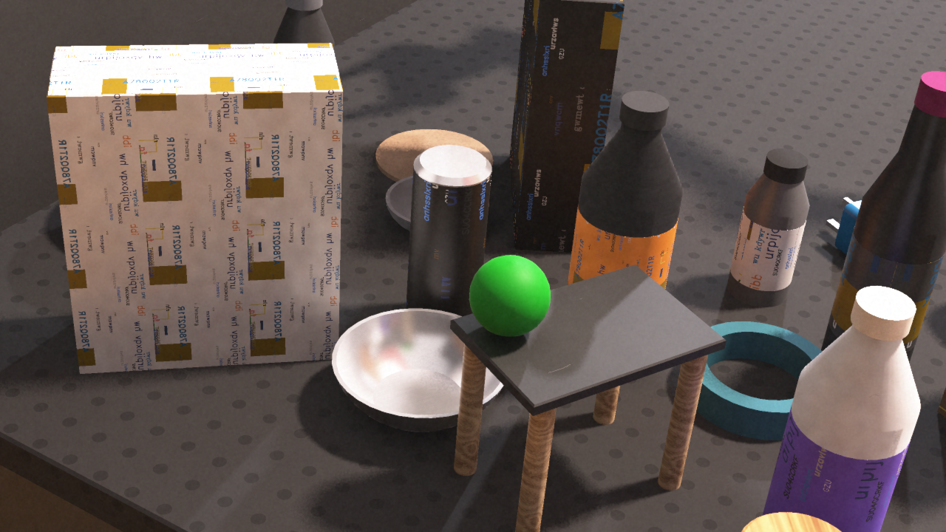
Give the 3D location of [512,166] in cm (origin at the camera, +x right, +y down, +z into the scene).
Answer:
(3.4, -8.5, 113.0)

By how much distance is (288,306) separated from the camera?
0.883 m

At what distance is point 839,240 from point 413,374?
393 millimetres

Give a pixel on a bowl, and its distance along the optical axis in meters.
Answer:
(406, 369), 0.906 meters

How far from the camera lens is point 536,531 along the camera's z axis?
0.774 metres

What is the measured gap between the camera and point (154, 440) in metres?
0.835

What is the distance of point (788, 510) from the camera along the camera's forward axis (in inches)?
28.77

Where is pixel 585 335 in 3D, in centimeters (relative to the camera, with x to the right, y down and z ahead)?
(6.5, 4.0, 76.5)

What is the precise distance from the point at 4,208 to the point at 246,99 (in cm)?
31.9

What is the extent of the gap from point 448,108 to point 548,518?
54.2 cm

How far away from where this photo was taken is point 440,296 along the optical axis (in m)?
0.917

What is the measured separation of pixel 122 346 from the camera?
0.876 metres

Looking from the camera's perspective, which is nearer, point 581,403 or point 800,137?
point 581,403

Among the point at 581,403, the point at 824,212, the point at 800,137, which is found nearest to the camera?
the point at 581,403

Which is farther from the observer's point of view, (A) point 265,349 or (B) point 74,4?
(B) point 74,4

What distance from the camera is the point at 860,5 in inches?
60.54

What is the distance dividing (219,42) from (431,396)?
45.5cm

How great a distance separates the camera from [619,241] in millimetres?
853
